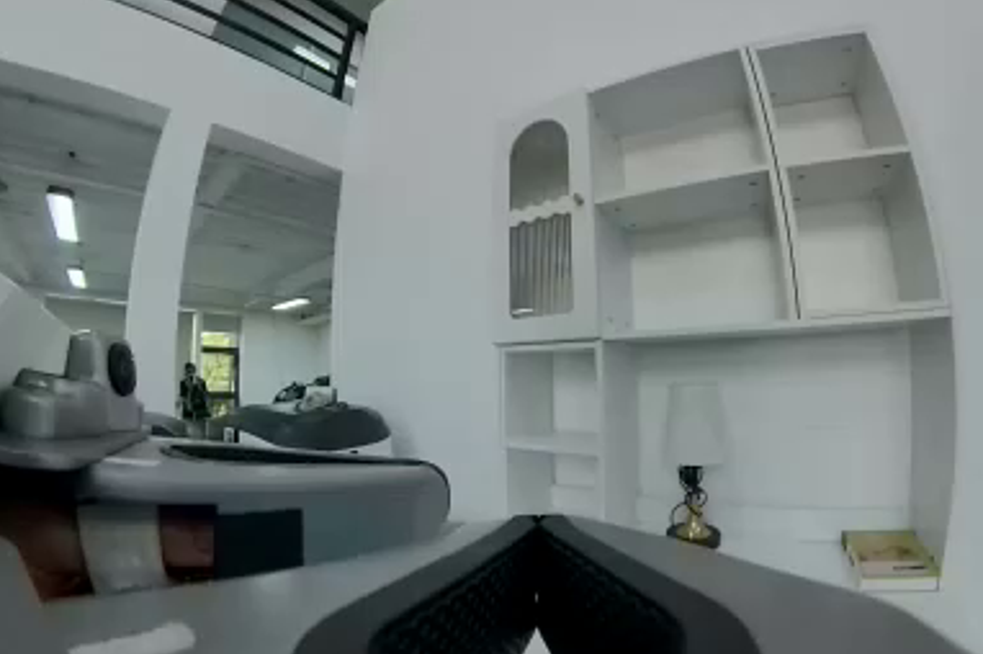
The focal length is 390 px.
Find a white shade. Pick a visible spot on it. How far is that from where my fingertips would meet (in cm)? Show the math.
Where the fingertips would meet: pixel (521, 513), depth ≈ 10.7 cm
White shade: pixel (693, 439), depth ≈ 78.7 cm
Forward = object depth − fingertip depth = 78.7 − 10.7 = 68.0 cm
Right of the fingertips ≈ 32.5 cm
Down from the fingertips ≈ 18.0 cm
Total distance = √(forward² + right² + down²) = √(68.0² + 32.5² + 18.0²) = 77.5 cm
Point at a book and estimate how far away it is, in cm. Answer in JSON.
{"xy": [881, 557], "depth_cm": 56.9}
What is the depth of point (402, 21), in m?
1.877
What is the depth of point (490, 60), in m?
1.434
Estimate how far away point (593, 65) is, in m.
1.168
